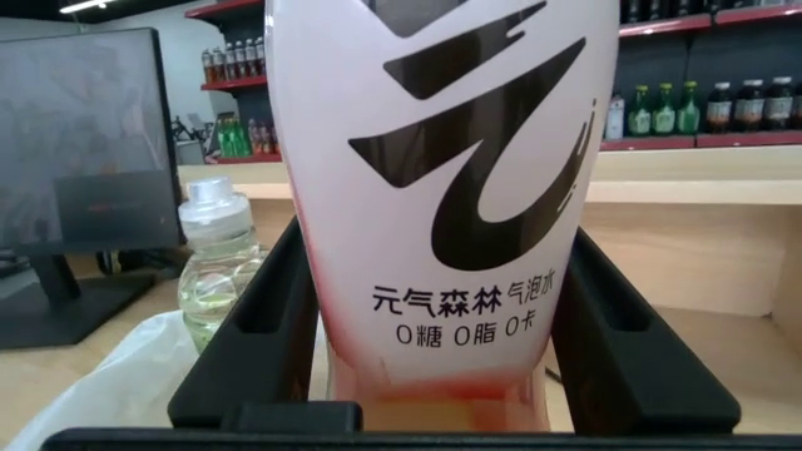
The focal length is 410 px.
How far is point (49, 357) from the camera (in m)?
0.514
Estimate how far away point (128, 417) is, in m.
0.281
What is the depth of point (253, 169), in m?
0.629
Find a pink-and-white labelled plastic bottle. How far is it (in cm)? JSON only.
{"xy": [437, 188], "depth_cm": 6.4}
